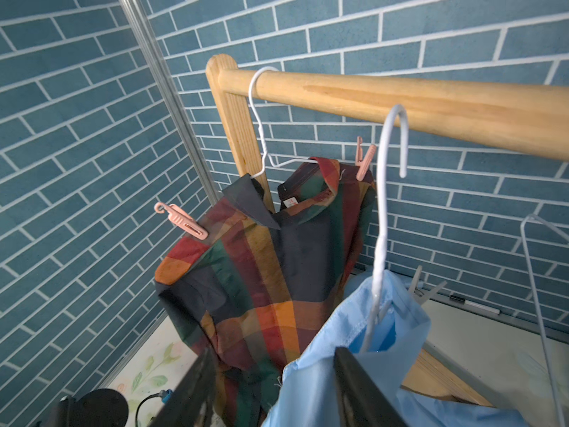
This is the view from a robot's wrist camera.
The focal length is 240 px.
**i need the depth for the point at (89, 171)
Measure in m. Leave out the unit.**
0.544

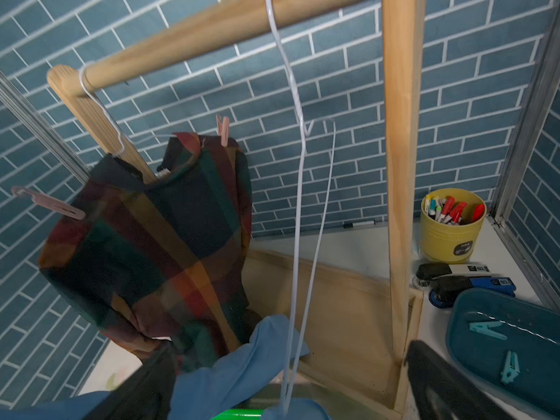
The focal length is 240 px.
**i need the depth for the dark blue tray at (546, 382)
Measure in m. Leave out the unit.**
0.376

